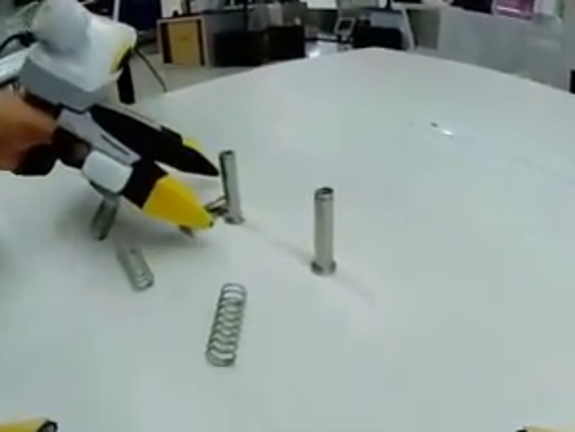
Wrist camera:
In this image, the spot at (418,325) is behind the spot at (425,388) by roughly 38 millimetres.
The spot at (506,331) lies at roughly 211 millimetres from the camera.
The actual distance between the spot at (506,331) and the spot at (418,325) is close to 56 millimetres.
